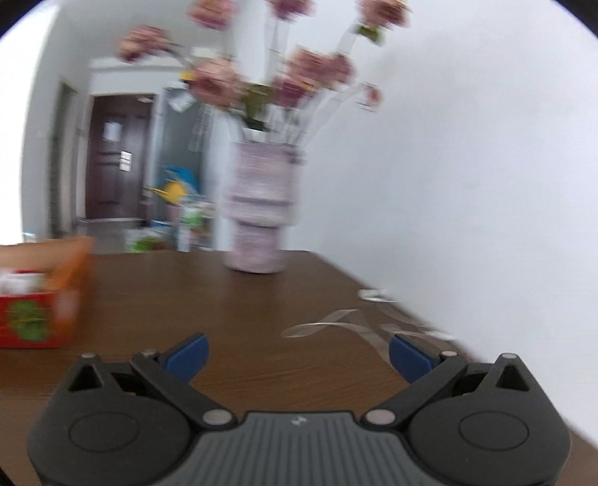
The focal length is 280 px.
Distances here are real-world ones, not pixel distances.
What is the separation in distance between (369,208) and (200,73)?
40.6 cm

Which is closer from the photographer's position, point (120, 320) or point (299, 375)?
point (299, 375)

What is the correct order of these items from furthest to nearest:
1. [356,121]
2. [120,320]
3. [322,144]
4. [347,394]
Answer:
[322,144], [356,121], [120,320], [347,394]

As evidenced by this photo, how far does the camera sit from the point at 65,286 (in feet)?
0.807

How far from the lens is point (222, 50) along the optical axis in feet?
7.410

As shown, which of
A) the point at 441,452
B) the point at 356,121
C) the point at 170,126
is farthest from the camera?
the point at 170,126

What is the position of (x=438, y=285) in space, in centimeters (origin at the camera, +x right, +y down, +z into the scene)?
(22.3, 2.3, 40.7)

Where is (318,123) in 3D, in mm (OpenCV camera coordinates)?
(51, -406, 695)

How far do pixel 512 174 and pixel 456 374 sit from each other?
1.162ft

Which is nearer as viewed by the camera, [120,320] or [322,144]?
[120,320]

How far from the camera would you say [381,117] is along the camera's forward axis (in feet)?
1.608

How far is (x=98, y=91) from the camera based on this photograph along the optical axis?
293.4 centimetres

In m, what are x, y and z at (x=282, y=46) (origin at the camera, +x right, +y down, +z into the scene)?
(-0.077, -0.985, 0.930)

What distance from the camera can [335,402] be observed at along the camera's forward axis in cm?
24.6

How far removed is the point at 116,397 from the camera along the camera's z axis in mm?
54

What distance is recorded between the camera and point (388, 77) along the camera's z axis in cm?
45.4

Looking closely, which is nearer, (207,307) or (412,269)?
(207,307)

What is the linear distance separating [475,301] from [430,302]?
3.46 inches

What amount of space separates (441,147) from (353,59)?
0.378 metres

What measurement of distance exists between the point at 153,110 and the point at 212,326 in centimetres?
482.3

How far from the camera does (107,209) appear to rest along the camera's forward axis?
12.494 ft

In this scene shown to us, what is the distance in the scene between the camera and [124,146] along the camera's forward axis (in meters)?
3.586

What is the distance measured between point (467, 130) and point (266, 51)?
1.284 meters
